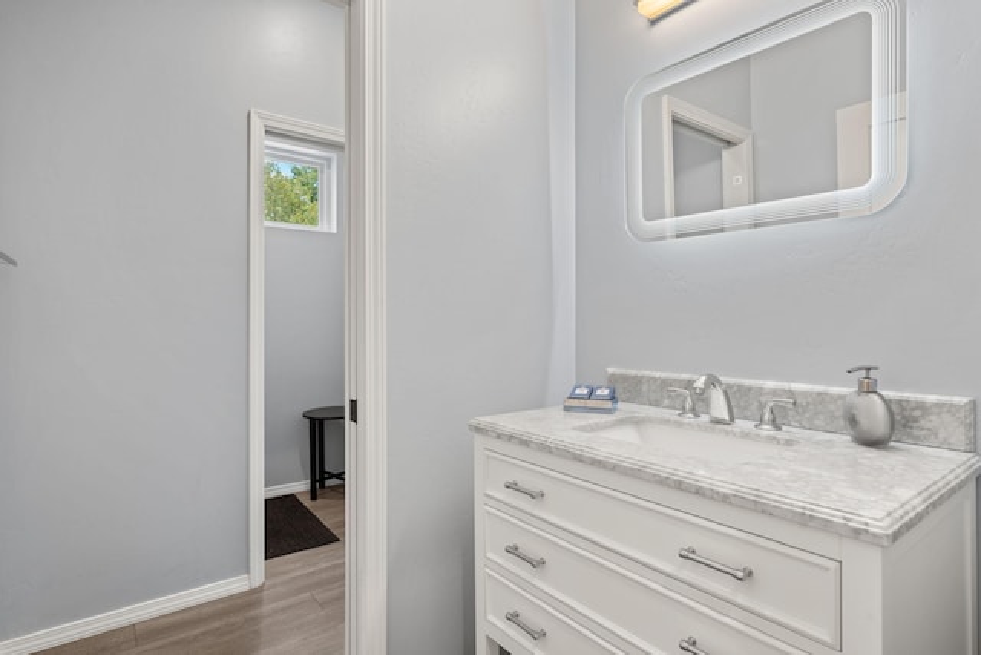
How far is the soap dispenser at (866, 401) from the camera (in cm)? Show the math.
Endpoints: (853, 367), (879, 447)
Physical size ≈ 17.2 cm
Apparent size = √((879 - 853)² + (447 - 367)²) = 84 px
Focal length ≈ 510 px
Depth = focal length · physical size / apparent size = 510 · 17.2 / 84 = 104.4 cm
